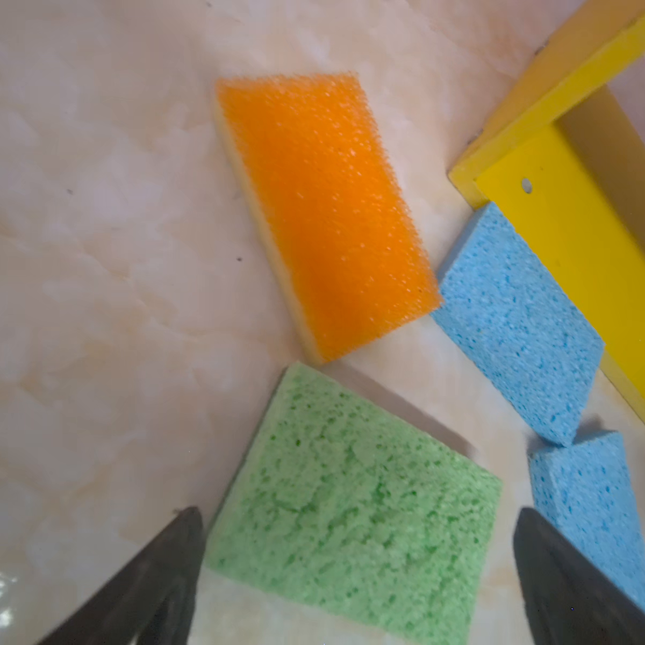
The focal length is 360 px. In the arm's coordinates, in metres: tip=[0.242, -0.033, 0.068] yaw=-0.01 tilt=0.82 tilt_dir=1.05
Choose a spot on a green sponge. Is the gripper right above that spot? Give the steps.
Green sponge: pixel (351, 497)
Going straight down, the gripper lands at: (296, 496)
Gap right in the image ≈ 0.023 m
Gap up in the image ≈ -0.003 m
Image right, in the arm's axes = (cos(yaw), sin(yaw)) = (cos(-0.01), sin(-0.01)) = (1.000, -0.010)
Image up, in the arm's axes = (-sin(yaw), cos(yaw)) = (0.010, 1.000)
Move = gap right * image right + gap up * image up = 0.023 * (1.000, -0.010) + (-0.003) * (0.010, 1.000) = (0.023, -0.003) m
Target = tip + move = (0.242, -0.033) + (0.023, -0.003) = (0.265, -0.036) m
Length of the move = sqrt(0.023^2 + (-0.003)^2) = 0.023 m
Lined up (within 0.02 m)? 0.023 >= 0.02, so no
